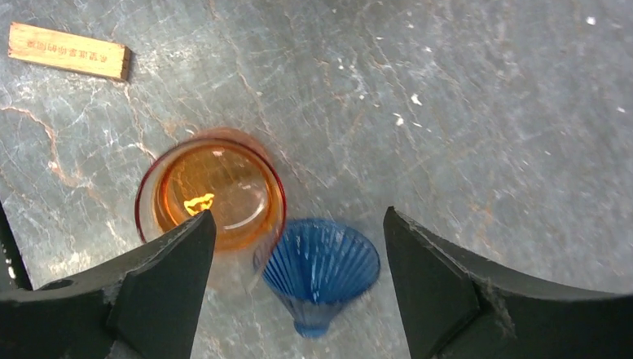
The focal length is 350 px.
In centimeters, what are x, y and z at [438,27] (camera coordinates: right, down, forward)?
(11.1, -13.8, 32.2)

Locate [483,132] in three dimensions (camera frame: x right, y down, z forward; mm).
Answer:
(161, -45, 344)

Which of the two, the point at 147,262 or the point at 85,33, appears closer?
the point at 147,262

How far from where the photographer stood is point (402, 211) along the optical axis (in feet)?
1.09

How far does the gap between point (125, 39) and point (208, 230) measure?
211 mm

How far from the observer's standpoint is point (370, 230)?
32.8cm

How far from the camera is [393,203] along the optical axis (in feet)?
1.08

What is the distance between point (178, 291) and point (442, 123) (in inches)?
11.50

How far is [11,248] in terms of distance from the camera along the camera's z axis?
0.862 feet

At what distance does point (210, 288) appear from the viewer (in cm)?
30.0

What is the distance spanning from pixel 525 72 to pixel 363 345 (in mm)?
307

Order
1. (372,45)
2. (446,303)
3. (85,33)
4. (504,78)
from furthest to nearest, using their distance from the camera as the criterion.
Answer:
(504,78) > (372,45) > (85,33) > (446,303)

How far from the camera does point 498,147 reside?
0.35 m

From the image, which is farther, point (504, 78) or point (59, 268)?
point (504, 78)

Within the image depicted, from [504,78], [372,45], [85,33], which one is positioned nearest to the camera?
[85,33]

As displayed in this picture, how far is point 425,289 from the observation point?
101 millimetres

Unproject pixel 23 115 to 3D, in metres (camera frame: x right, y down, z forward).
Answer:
(-0.221, -0.048, 0.255)

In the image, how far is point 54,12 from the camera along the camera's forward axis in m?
0.25

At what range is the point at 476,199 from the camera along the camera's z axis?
350 millimetres

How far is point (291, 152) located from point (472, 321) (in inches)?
9.51

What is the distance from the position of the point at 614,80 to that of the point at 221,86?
1.294 ft

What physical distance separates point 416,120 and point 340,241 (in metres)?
0.13

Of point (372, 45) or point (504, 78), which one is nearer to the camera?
point (372, 45)
